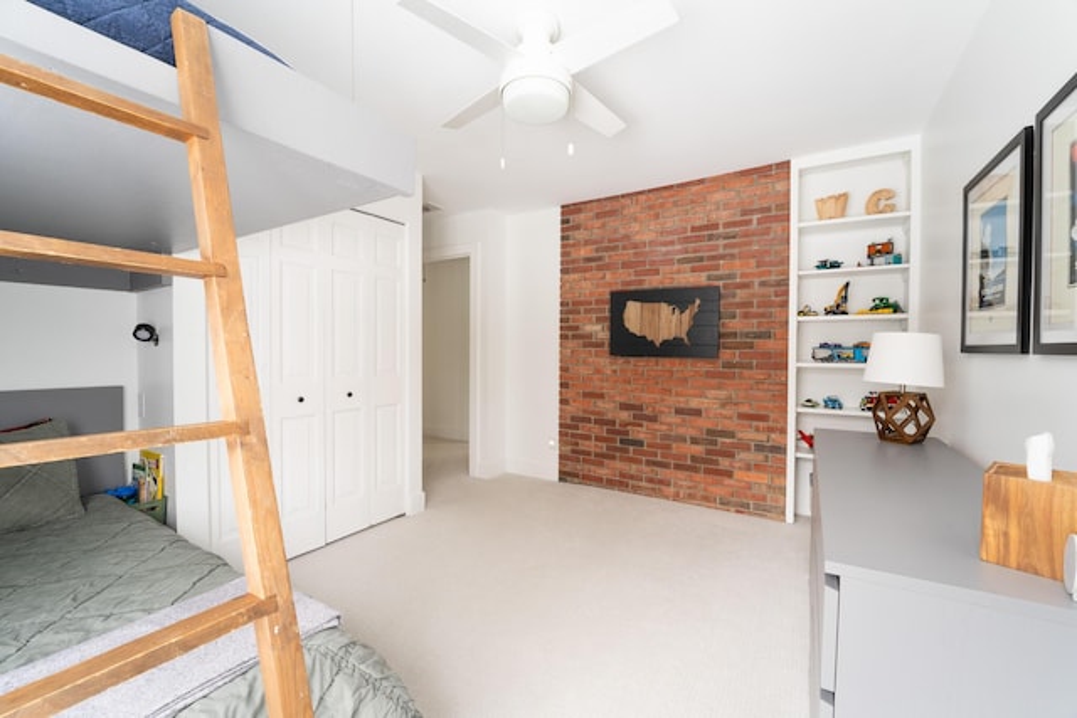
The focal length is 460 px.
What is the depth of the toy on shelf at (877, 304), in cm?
287.5
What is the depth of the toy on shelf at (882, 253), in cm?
288.8
